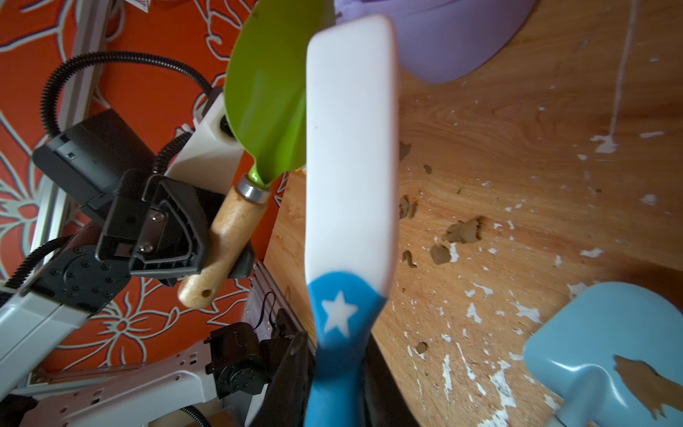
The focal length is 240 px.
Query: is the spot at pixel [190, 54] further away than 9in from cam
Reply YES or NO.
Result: YES
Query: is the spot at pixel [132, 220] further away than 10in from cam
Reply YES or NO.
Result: NO
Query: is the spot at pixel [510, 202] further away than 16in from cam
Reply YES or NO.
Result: NO
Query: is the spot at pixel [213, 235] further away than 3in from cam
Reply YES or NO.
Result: YES
